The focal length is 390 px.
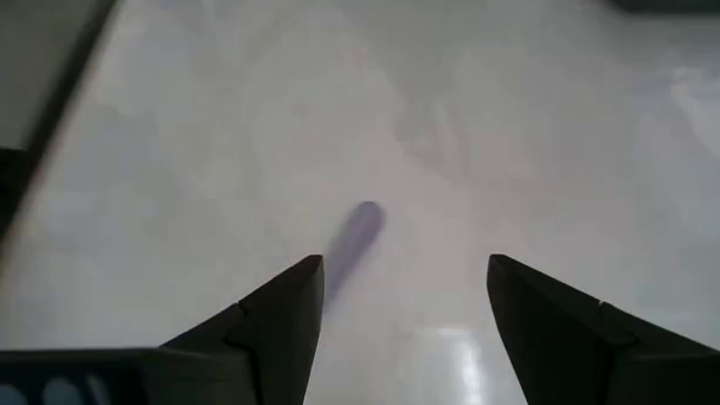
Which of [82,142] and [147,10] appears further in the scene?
[147,10]

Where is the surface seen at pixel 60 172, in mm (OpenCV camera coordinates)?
(-194, -20, 255)

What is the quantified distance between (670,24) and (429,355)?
15.58 inches

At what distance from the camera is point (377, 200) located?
9.90 inches

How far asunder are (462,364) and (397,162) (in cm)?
13.3

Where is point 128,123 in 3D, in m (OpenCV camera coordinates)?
(-0.164, -0.056, 0.278)

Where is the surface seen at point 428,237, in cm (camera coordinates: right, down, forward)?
(4.2, 2.2, 23.9)

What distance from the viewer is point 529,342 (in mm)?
83

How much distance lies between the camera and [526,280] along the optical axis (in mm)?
87

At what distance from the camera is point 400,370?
198mm

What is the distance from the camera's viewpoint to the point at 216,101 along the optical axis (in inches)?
11.47

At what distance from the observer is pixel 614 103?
304mm

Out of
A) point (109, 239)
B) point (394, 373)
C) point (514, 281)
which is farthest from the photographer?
point (109, 239)

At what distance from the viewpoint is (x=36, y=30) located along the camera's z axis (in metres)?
0.331

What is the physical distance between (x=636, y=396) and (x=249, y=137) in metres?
0.260

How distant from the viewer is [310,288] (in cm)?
8.8

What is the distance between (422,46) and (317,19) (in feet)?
0.315

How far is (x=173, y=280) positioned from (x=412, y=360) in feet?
0.459

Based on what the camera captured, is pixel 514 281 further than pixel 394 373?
No

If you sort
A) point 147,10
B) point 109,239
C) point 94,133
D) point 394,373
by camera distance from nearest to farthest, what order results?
point 394,373 < point 109,239 < point 94,133 < point 147,10

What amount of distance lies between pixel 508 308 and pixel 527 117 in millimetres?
238

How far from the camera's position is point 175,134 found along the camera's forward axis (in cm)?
27.4
